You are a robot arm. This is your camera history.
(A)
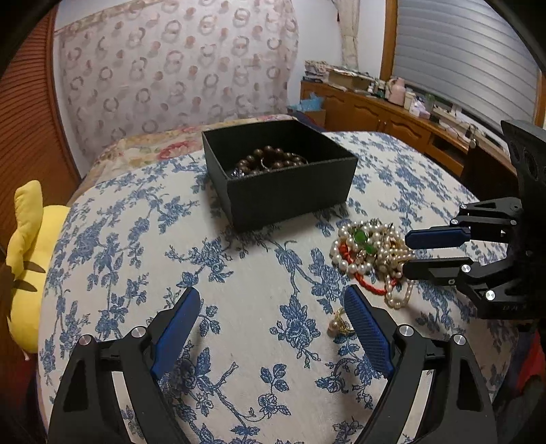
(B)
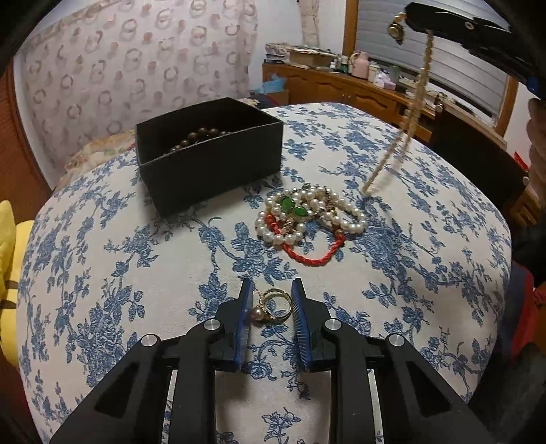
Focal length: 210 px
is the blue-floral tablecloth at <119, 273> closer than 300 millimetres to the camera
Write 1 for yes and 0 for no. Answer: 1
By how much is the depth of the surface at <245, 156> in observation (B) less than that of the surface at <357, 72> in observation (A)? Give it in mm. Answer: 1144 millimetres
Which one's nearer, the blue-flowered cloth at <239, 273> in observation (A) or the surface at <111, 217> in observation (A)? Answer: the blue-flowered cloth at <239, 273> in observation (A)
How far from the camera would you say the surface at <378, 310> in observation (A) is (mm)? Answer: approximately 87 millimetres
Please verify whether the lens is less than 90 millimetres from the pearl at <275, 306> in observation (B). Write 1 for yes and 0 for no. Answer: 0
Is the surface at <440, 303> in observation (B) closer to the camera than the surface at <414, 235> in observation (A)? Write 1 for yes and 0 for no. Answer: 1
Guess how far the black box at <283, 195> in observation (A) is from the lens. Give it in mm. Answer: approximately 173 millimetres
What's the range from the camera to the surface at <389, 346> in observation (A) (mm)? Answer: approximately 64 millimetres
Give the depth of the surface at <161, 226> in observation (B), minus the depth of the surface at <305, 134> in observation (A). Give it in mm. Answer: -83 millimetres
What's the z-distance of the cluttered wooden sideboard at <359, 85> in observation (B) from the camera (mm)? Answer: approximately 1076 millimetres
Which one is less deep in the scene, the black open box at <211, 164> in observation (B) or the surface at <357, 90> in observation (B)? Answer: the black open box at <211, 164> in observation (B)
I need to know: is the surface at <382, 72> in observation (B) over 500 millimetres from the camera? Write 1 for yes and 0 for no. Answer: 1
